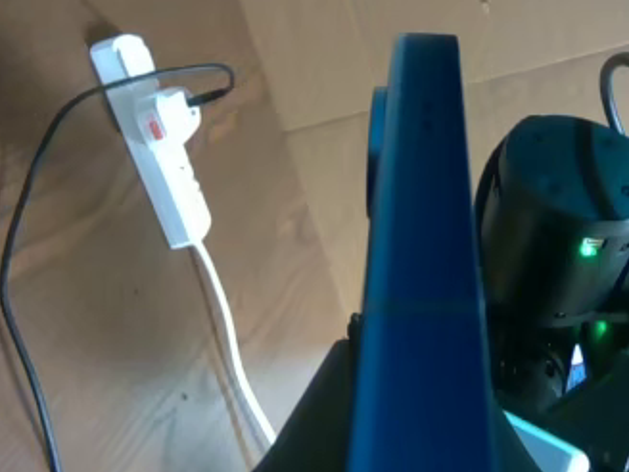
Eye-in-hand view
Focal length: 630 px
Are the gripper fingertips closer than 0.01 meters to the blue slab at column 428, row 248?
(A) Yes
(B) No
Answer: B
